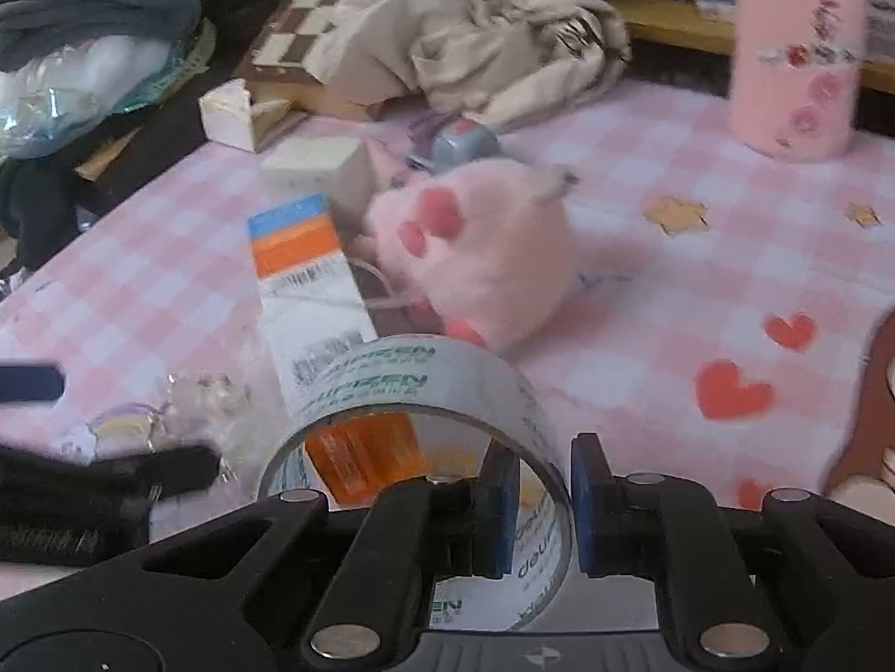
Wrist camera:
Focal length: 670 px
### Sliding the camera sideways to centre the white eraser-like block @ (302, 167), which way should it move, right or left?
Left

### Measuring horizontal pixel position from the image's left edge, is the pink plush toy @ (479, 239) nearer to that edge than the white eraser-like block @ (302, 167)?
No

